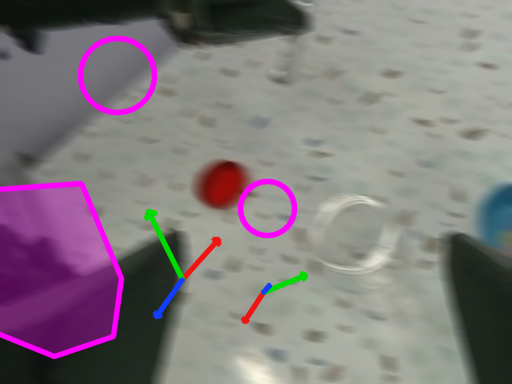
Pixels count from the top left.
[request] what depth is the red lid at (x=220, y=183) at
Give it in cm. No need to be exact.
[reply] 56 cm.
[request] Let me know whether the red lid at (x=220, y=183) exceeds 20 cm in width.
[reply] No.
